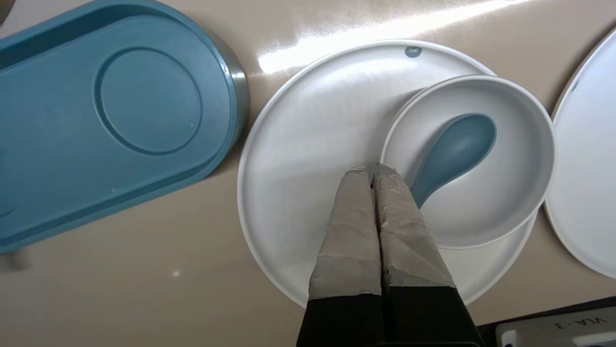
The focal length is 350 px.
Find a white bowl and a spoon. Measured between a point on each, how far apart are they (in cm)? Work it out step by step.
White bowl: at (482, 206), depth ≈ 25.9 cm
Spoon: at (460, 147), depth ≈ 24.4 cm
Offset in the image plane ≈ 4.7 cm
Depth offset = 25.9 − 24.4 = 1.5 cm
Straight-line distance = √(offset in the image plane² + depth offset²) = √(4.7² + 1.5²) = 4.9 cm
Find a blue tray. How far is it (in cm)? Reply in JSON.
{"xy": [126, 99], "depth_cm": 23.3}
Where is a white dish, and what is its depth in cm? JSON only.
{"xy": [614, 194], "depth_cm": 28.7}
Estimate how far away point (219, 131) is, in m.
0.237
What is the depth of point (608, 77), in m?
0.255
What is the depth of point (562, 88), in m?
0.262
